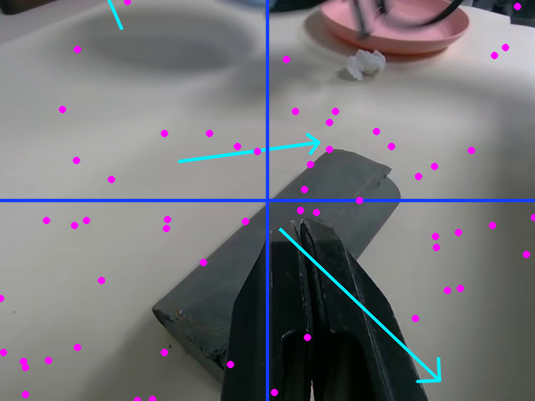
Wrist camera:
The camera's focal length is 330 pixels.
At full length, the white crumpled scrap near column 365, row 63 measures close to 41 millimetres.
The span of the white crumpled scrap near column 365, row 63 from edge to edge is 24 millimetres.
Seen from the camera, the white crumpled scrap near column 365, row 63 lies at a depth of 344 millimetres.
